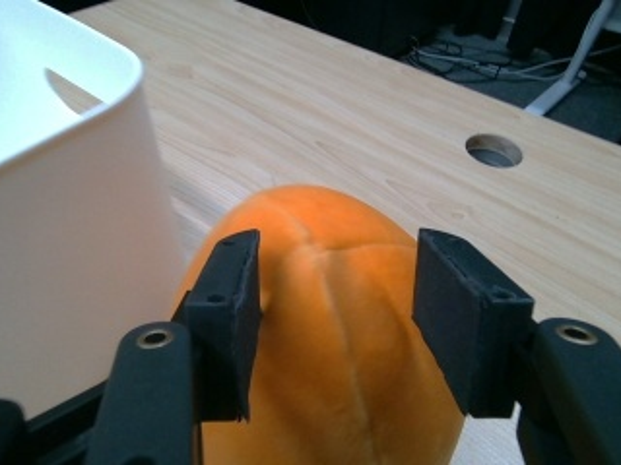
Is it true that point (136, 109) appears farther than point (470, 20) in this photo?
No

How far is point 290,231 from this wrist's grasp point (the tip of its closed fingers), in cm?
1.4

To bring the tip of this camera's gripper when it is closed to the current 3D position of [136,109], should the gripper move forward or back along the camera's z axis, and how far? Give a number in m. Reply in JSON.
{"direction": "forward", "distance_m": 0.037}

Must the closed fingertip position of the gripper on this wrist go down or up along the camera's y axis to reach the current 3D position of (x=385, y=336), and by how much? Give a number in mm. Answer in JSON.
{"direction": "down", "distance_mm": 17}

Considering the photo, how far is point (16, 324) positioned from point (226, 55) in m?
0.410

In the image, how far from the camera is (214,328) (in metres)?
0.070

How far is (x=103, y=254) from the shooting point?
0.168 metres

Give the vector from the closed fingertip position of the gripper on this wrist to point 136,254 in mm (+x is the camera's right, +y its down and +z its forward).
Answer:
(-83, 3, 71)

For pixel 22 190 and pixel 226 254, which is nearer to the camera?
pixel 226 254

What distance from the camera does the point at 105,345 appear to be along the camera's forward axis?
197 mm

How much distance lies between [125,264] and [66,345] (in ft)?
0.135

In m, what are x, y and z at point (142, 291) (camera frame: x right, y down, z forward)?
(-0.080, 0.028, 0.200)

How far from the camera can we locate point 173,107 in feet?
1.333

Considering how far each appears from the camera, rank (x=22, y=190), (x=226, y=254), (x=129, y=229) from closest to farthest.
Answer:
(x=226, y=254)
(x=22, y=190)
(x=129, y=229)

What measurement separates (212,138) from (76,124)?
25.0 cm

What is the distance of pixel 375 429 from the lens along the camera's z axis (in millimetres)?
93

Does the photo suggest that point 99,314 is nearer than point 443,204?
Yes

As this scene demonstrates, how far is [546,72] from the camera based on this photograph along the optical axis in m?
1.822

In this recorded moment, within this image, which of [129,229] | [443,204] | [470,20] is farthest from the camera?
[470,20]

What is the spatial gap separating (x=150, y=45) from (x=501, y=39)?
2.000 metres

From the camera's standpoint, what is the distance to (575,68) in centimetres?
162.2

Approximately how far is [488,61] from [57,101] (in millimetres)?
1989

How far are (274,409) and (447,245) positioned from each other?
0.179ft

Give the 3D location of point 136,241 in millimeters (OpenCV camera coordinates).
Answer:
(-74, 4, 178)

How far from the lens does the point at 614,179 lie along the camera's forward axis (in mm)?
352

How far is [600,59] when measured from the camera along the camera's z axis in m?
1.730

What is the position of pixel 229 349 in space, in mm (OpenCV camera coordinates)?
(-14, 20, 71)
